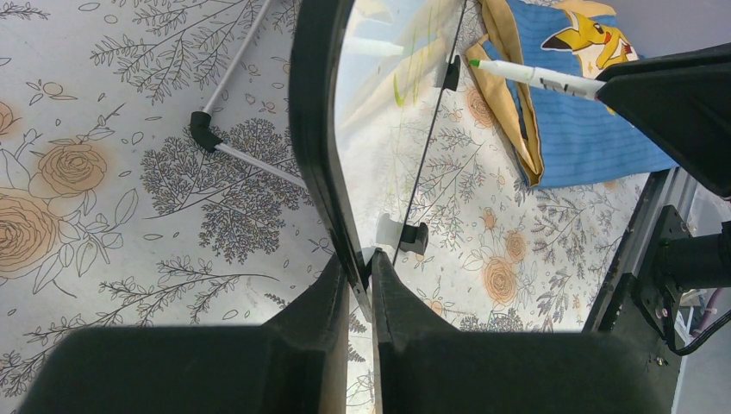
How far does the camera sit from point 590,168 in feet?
1.412

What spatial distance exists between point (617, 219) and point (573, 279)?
0.458 feet

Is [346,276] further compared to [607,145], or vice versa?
[607,145]

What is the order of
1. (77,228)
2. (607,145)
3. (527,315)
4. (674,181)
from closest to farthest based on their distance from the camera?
(77,228)
(527,315)
(607,145)
(674,181)

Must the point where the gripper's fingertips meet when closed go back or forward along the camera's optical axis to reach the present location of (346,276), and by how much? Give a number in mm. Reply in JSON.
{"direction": "back", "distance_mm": 35}

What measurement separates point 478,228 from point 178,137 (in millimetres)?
242

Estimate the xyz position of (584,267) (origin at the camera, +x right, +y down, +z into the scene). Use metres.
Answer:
(0.232, 0.061, 0.393)

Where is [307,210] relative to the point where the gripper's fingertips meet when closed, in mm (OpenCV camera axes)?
(-38, -19, 97)

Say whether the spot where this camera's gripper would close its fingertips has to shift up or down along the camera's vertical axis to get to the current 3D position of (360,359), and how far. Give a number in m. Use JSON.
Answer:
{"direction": "down", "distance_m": 0.077}

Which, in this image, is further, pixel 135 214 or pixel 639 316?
pixel 639 316

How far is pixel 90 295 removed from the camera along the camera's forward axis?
0.177m

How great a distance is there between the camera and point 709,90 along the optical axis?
169mm

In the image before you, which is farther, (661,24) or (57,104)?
(661,24)

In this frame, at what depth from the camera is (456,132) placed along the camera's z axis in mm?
343

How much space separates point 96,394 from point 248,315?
0.192 m

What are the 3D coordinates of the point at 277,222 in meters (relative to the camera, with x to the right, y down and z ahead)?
(-0.057, 0.007, 0.234)

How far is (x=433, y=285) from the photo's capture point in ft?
0.931

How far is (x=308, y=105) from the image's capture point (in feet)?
0.197

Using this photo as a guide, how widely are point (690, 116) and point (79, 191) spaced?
0.998 feet

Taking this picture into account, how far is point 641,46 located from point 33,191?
2.646 ft

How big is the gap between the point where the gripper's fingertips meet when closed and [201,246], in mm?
109

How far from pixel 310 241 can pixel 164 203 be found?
0.288 feet

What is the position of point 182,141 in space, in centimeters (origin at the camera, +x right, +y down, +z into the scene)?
(-10.9, -4.1, 21.7)

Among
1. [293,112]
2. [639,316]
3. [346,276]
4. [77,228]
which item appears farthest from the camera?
[639,316]

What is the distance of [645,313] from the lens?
0.418 m

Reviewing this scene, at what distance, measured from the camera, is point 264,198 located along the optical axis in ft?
0.766

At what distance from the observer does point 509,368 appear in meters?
0.032
